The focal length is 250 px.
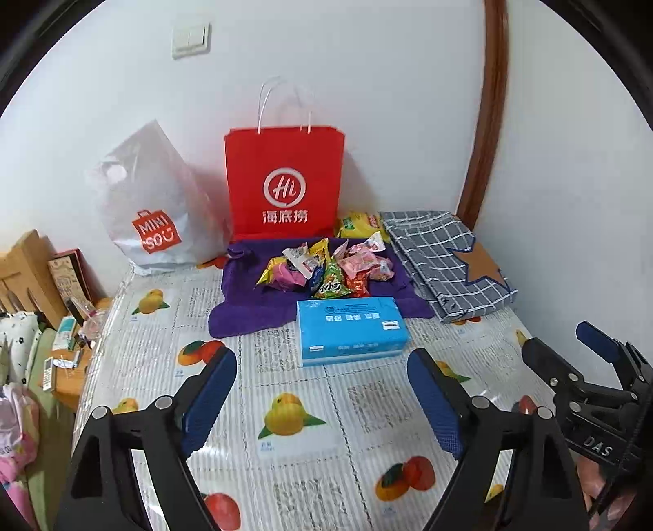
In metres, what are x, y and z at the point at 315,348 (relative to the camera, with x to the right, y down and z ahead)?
(-0.009, 0.084, 0.320)

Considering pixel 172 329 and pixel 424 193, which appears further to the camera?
pixel 424 193

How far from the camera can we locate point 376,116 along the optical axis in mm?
508

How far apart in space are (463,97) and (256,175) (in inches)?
24.35

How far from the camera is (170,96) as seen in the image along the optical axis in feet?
1.194

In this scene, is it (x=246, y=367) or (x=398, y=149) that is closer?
(x=246, y=367)

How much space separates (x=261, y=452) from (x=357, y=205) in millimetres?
612

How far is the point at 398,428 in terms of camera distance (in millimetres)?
282

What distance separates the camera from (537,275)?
481 millimetres

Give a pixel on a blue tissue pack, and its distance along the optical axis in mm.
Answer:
(351, 329), 338 mm

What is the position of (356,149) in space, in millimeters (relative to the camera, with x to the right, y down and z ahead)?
(86, -335, 558)

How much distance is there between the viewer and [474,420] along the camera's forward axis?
0.064m

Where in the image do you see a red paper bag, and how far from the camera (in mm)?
[284, 184], 465 mm

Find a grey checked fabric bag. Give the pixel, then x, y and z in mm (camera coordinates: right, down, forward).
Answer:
[445,262], at (294, -52, 545)

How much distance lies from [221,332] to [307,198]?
1.014ft

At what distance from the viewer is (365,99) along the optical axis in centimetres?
47.4

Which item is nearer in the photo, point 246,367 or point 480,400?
point 480,400

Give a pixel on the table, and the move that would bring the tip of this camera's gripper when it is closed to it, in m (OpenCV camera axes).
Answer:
(286,449), offset (-0.043, 0.166, 0.123)

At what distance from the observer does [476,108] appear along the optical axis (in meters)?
0.502

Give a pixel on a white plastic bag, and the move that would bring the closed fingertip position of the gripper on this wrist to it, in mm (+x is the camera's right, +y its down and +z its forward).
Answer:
(151,204), offset (-312, -180, 236)

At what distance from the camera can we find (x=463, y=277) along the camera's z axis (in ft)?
1.687

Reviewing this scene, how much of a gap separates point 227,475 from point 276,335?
22.9 centimetres

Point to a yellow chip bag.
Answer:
(359, 223)
